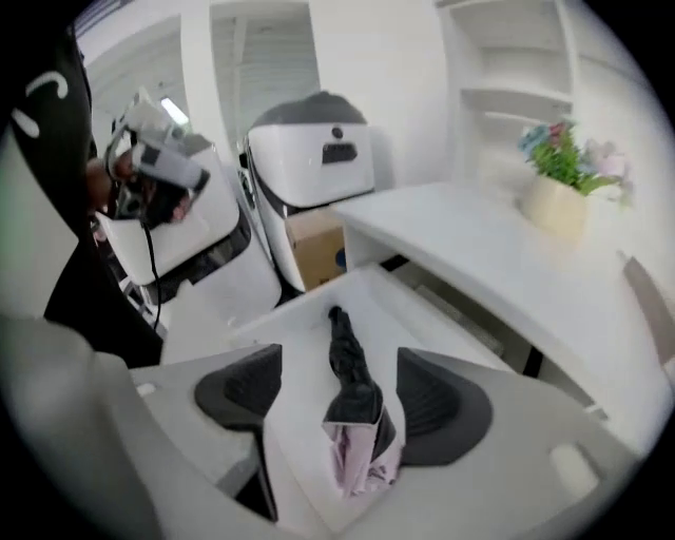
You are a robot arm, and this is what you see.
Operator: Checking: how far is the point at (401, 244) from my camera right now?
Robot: about 158 mm
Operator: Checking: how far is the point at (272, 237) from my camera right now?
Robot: about 725 mm
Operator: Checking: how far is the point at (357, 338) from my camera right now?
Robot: about 287 mm
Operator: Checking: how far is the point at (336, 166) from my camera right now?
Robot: about 577 mm
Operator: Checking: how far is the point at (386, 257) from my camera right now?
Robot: about 369 mm
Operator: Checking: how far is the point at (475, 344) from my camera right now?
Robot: about 168 mm
